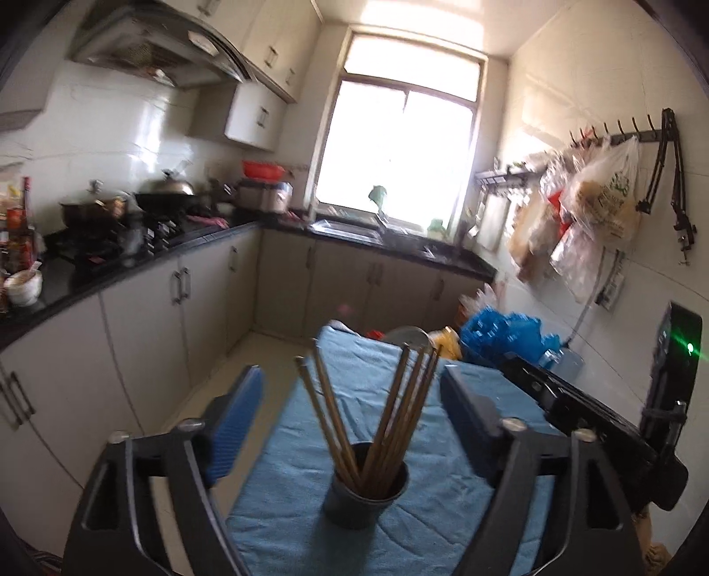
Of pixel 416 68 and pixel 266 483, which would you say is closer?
pixel 266 483

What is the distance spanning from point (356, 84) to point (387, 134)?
536 mm

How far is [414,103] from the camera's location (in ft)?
5.634

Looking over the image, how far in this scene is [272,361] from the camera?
1.566 metres

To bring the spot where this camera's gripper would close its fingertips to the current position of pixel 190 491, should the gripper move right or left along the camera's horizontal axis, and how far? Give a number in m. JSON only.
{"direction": "left", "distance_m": 0.041}

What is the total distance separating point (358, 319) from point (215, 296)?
0.862 metres

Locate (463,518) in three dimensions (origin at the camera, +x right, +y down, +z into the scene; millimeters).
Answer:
(158, 315, 266)

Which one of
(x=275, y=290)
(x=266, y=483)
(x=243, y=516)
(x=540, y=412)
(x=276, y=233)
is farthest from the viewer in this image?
(x=275, y=290)

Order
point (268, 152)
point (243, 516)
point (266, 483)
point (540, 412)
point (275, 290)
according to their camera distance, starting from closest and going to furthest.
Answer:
1. point (243, 516)
2. point (266, 483)
3. point (540, 412)
4. point (275, 290)
5. point (268, 152)

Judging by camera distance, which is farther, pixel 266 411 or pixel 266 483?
pixel 266 411

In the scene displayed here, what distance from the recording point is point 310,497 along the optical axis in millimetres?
275

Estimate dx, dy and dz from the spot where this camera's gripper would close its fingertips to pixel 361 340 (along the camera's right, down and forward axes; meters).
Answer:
(0.024, 0.075, 0.540)

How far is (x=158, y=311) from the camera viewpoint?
796mm

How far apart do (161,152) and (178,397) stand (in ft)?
4.156

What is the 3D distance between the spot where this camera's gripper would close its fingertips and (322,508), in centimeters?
26.9

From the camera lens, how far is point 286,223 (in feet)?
5.300

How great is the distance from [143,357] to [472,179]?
2216mm

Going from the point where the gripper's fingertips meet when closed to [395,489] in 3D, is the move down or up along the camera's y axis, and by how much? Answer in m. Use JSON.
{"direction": "down", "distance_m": 0.176}

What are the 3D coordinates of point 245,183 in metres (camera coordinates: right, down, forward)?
(-0.647, -0.683, 1.461)

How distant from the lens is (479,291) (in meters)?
1.343

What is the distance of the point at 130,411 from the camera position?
2.196 feet

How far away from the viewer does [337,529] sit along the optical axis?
238mm

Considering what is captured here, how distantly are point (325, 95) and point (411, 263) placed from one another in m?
1.487

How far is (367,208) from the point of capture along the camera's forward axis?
6.823 ft

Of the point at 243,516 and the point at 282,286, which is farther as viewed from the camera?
the point at 282,286

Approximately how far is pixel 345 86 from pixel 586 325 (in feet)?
7.437

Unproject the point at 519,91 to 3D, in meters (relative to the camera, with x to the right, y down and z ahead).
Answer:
(1.180, -1.445, 1.228)
